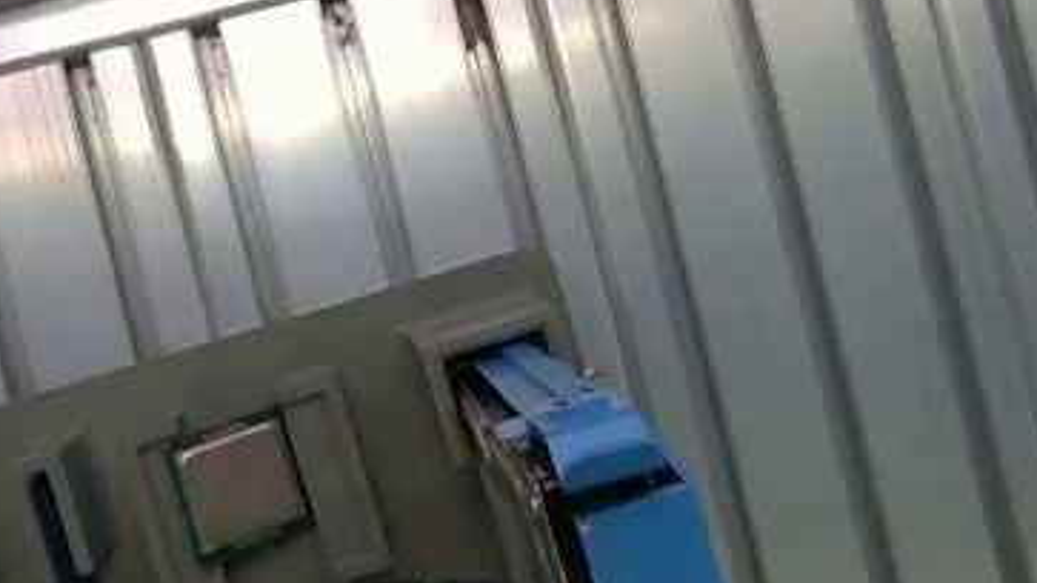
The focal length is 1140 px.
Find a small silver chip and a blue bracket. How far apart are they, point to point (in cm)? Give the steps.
Small silver chip: pixel (241, 490), depth ≈ 32.2 cm
Blue bracket: pixel (629, 495), depth ≈ 18.5 cm
Offset across the image ≈ 8.5 cm
Depth offset = 32.2 - 18.5 = 13.7 cm
Distance = √(offset across the image² + depth offset²) = √(8.5² + 13.7²) = 16.1 cm
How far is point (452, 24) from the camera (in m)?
0.346
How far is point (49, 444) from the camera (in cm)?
32.1
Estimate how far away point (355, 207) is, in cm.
34.4
